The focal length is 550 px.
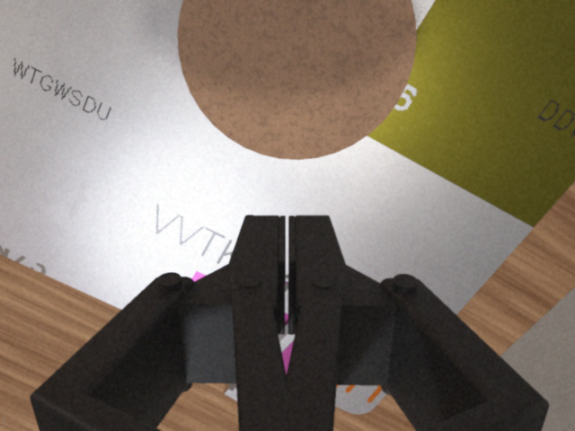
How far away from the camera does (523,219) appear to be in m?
0.247

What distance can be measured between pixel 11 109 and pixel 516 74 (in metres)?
0.211

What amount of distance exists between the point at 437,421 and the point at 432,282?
6.99 inches

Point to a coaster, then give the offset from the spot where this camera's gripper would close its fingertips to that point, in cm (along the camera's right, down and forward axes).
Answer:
[296, 69], offset (0.4, -6.7, 8.2)

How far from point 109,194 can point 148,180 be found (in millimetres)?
21

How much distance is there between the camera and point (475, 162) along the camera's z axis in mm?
236

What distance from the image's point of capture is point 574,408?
4.330 ft

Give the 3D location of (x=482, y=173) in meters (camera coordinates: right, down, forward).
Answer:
(0.084, -0.018, 0.238)

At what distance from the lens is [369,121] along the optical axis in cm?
22.6

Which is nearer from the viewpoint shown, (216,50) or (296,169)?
(216,50)

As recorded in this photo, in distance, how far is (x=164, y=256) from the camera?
0.869ft

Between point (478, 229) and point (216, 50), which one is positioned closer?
point (216, 50)

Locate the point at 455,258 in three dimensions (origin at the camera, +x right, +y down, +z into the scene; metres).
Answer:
(0.079, 0.020, 0.258)

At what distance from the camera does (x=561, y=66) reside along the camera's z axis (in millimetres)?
217

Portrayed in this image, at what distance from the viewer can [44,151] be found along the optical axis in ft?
0.797

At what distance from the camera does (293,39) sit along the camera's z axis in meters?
0.212

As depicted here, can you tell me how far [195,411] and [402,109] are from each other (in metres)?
0.205
